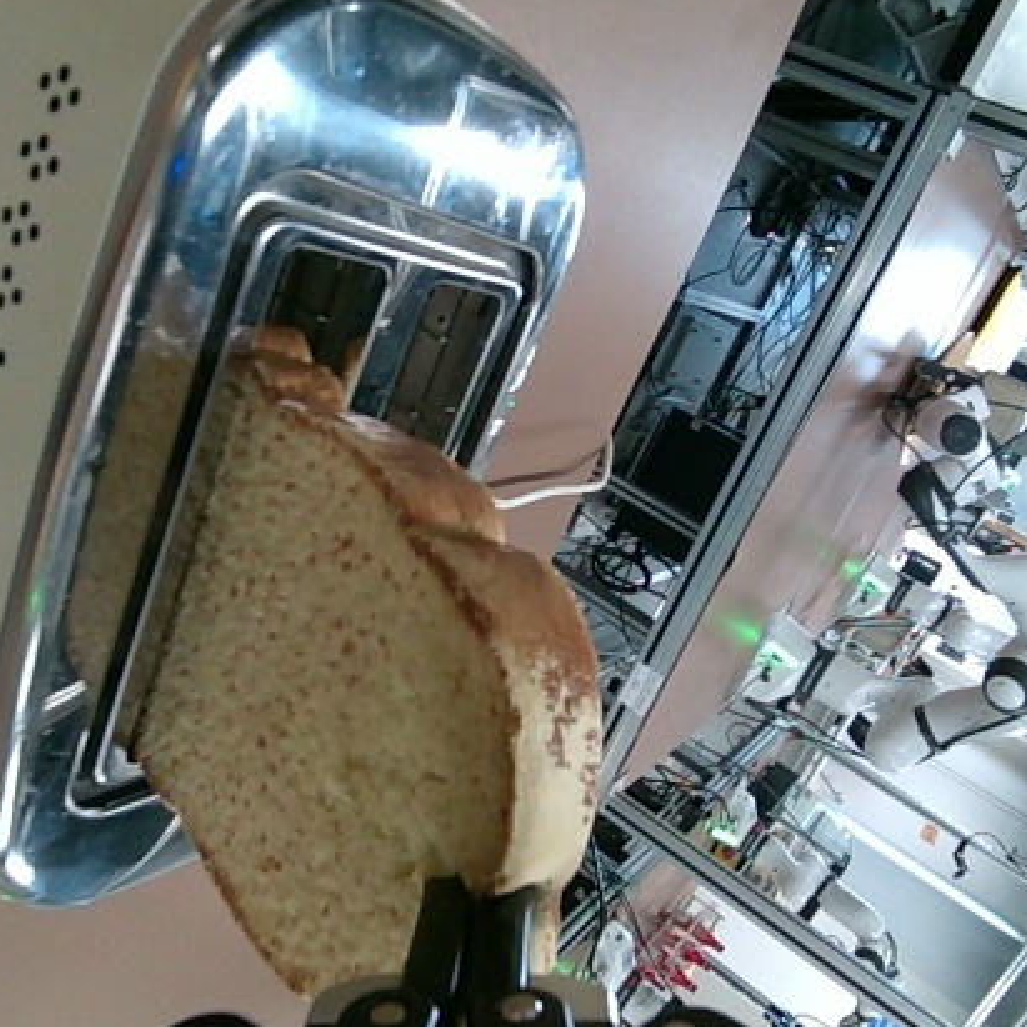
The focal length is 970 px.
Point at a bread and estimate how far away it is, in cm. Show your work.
Location: (371, 720)
Edges: (301, 990), (455, 465)
Size in pixels = √((455 - 301)² + (990 - 465)²) = 547 px
Actual size ≈ 9.8 cm
Depth = focal length · actual size / size in pixels = 970 · 9.8 / 547 = 17.4 cm
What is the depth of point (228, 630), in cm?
20.3
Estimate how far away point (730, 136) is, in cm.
73.1
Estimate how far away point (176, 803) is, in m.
0.216
